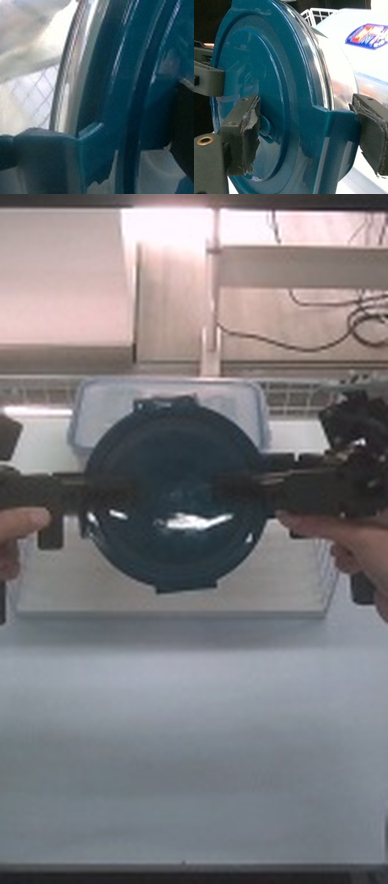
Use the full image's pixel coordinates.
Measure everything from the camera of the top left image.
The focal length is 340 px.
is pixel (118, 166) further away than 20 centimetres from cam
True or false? False.
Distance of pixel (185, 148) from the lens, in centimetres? ~10.8 centimetres.
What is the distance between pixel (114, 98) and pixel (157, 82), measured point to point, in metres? ~0.018 metres.
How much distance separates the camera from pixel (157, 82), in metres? ~0.100 metres.
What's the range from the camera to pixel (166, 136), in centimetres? ~12.0 centimetres.
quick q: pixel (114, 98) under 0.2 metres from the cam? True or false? True.
